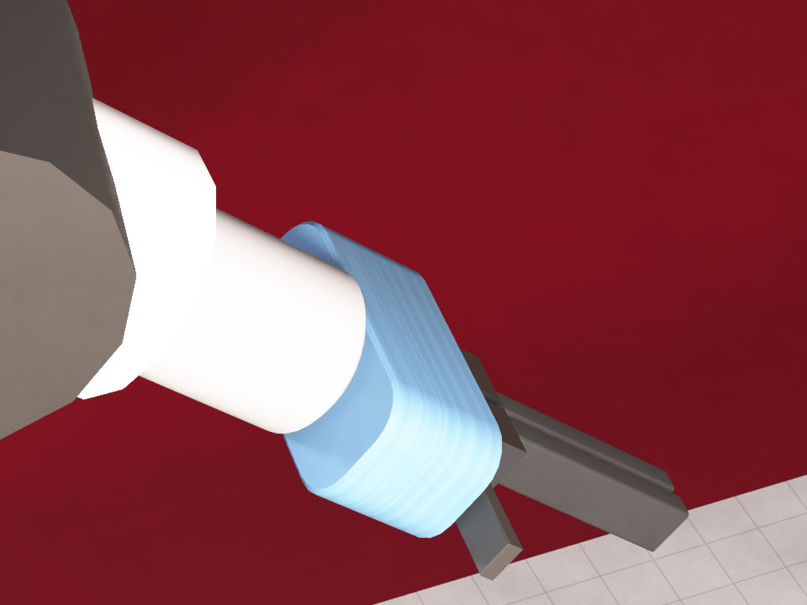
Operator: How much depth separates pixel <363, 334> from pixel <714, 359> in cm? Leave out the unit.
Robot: 195.8
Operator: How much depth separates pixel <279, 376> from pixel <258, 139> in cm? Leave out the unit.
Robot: 222.5
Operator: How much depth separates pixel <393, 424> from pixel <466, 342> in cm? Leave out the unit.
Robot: 198.8
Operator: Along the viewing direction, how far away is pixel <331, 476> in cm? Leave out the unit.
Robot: 79.7
